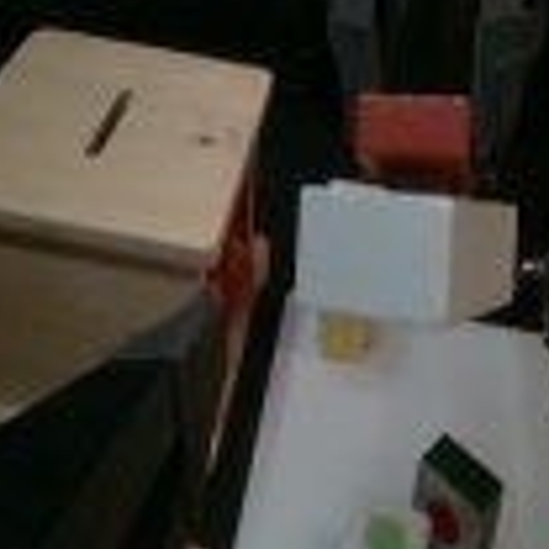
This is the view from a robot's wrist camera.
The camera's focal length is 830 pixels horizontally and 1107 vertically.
Find the real distance, not the image one, between the sushi at (456, 509) and the spot at (277, 398). A rough figure will do.
=> It comes to 0.13 metres.
Camera distance of the spot at (60, 282)? A rough figure will do.
=> About 0.41 metres.
Out of the sushi at (456, 509) and the spot at (472, 403), which one is the farther away?
=> I think the spot at (472, 403).
Can you tell how far the spot at (504, 393) is from the camera? A rough figure will do.
=> I'd say 0.48 metres.
Which is at a greater distance from the camera, the spot at (277, 398) or the spot at (161, 219)?
=> The spot at (277, 398) is the farther one.
What's the distance to the spot at (271, 345) from the camera position? A rough figure will do.
=> It's 0.51 metres away.
